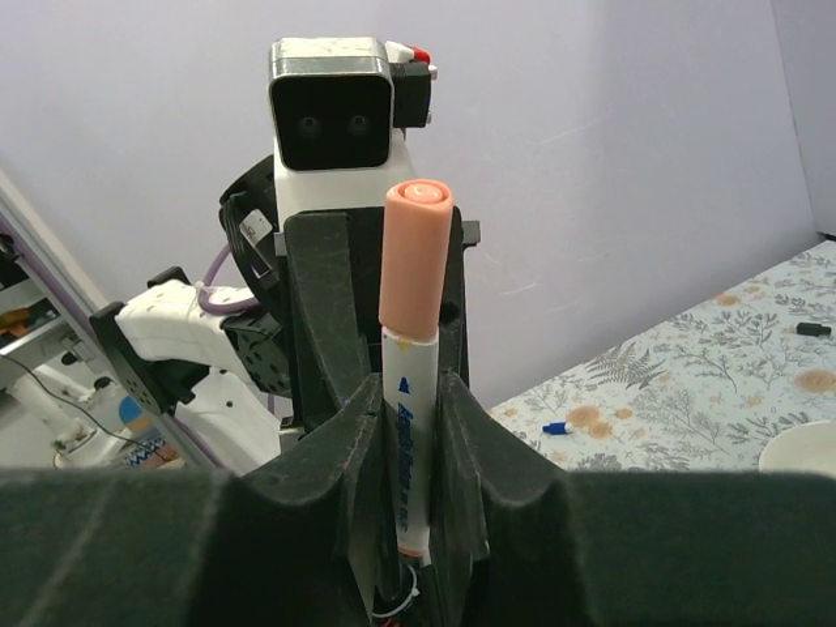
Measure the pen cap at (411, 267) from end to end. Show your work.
Actual size ≈ 3.2 cm
Opposite edges: (404, 336), (422, 179)
Size in the image = √((422 - 404)² + (336 - 179)²) = 158 px
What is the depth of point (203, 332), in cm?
37.9
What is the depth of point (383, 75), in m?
0.17
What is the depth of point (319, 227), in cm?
17.8
